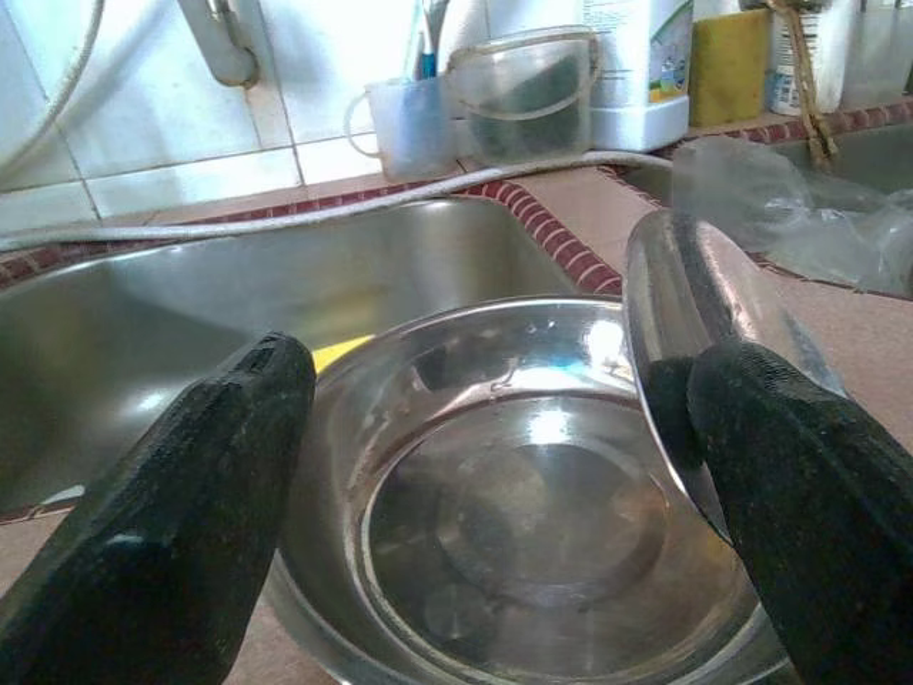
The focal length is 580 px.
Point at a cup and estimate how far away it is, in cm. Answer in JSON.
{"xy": [410, 110], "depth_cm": 47.3}
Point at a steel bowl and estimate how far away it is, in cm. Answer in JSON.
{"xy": [492, 527], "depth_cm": 16.4}
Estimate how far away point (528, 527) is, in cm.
16.3
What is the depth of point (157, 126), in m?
0.505
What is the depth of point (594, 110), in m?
0.486
